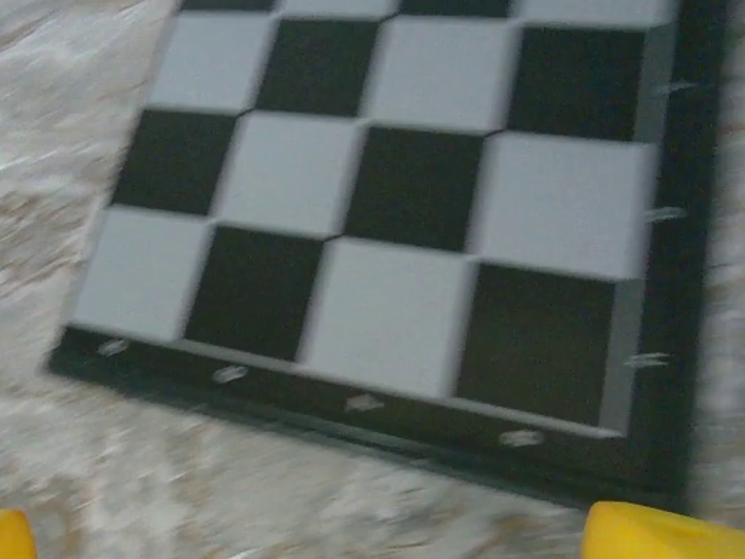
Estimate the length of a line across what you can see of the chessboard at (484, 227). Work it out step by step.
Physical size ≈ 17.5 cm
Opposite edges: (113, 195), (704, 246)
Apparent size = √((704 - 113)² + (246 - 195)²) = 593 px
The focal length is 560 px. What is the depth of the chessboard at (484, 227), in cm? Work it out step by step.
Depth = focal length · physical size / apparent size = 560 · 17.5 / 593 = 16.5 cm
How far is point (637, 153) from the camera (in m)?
0.152
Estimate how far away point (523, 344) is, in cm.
14.5
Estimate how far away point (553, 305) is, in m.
0.145
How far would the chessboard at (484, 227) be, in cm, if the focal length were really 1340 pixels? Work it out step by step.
Depth = focal length · physical size / apparent size = 1340 · 17.5 / 593 = 39.5 cm
